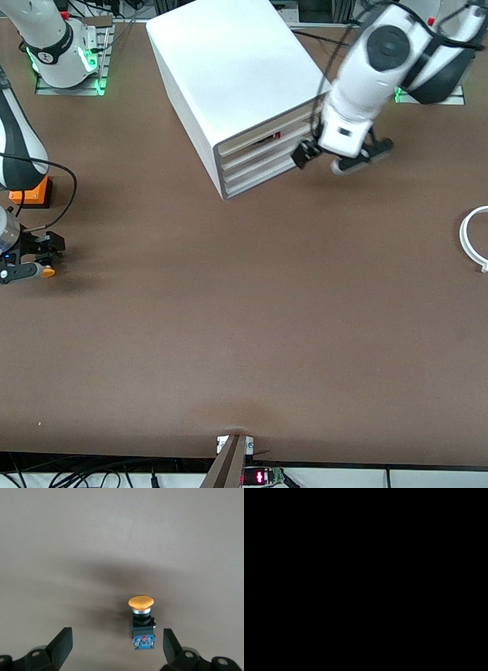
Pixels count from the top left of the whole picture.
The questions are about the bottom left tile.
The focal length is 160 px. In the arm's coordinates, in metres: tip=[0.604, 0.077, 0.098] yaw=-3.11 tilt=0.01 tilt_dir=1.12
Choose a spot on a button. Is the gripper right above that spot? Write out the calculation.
Button: at (141, 620)
Where the gripper would land: (122, 603)
Error right in the image ≈ 0.029 m
Error up in the image ≈ -0.019 m
Image right, in the arm's axes = (cos(yaw), sin(yaw)) = (cos(-3.11), sin(-3.11)) = (-1.000, -0.032)
Image up, in the arm's axes = (-sin(yaw), cos(yaw)) = (0.032, -1.000)
Move = error right × image right + error up × image up = 0.029 × (-1.000, -0.032) + (-0.019) × (0.032, -1.000) = (-0.030, 0.018) m
Target = tip + move = (0.604, 0.077) + (-0.030, 0.018) = (0.574, 0.095) m
Distance to move = √((-0.030)² + 0.018²) = 0.035 m
Lined up (within 0.02 m)? 0.035 ≥ 0.02, so no
